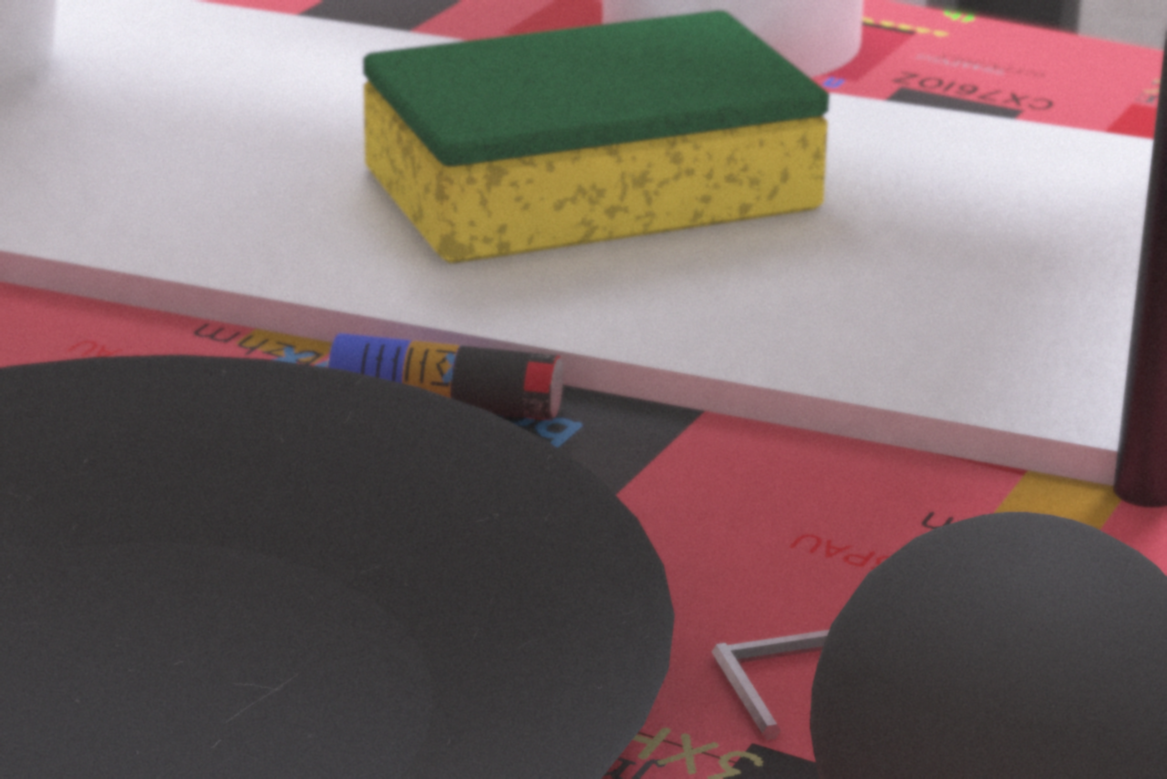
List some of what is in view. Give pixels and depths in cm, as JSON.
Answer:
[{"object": "battery", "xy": [459, 372], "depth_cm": 60.8}]

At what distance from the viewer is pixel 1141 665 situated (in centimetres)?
42.5

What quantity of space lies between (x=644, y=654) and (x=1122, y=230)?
24.9 centimetres

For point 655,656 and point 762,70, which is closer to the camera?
point 655,656

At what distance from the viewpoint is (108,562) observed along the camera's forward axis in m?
0.550

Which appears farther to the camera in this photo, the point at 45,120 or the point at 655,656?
the point at 45,120

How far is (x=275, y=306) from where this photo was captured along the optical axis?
64.7cm

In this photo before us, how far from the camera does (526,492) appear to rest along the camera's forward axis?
545 millimetres

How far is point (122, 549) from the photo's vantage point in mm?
554

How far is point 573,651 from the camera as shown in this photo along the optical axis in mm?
502

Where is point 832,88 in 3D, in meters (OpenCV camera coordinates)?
(0.070, -0.085, 0.792)

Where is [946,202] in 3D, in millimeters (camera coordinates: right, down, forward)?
(91, -47, 702)

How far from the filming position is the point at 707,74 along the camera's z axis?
691mm

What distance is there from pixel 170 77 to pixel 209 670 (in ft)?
0.960

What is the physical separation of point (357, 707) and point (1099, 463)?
176 millimetres

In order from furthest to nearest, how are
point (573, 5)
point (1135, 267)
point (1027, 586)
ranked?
point (573, 5) → point (1135, 267) → point (1027, 586)

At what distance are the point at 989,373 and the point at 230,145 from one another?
0.220m

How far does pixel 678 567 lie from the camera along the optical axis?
1.832 ft
